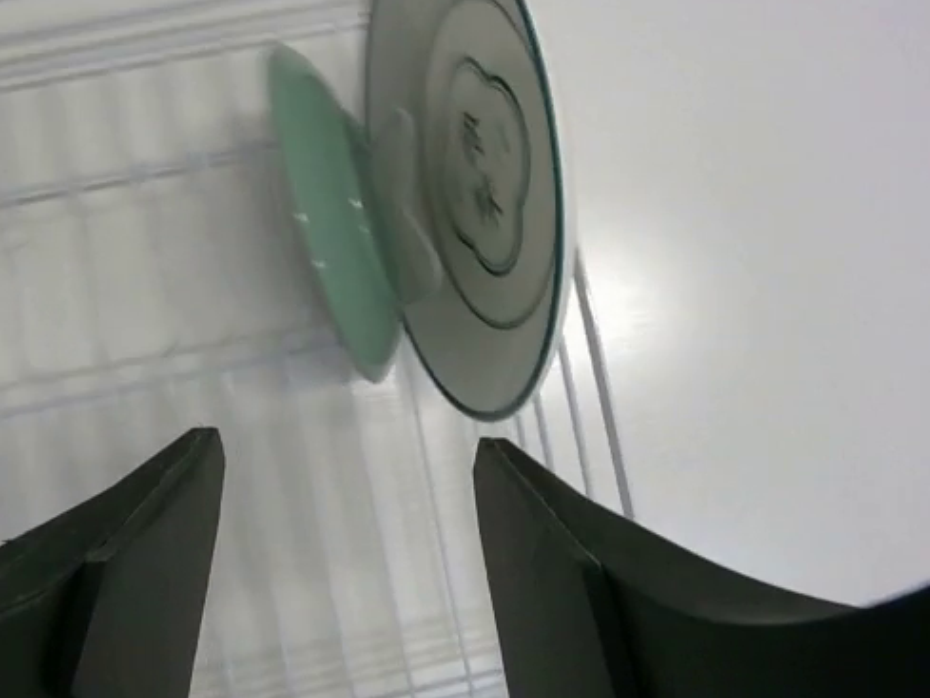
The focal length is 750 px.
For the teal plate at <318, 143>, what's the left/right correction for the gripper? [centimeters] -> left: 1.0 centimeters
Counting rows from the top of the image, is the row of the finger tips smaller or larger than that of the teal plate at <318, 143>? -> larger
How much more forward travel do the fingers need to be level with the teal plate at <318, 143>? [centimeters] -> approx. 16.1 centimeters
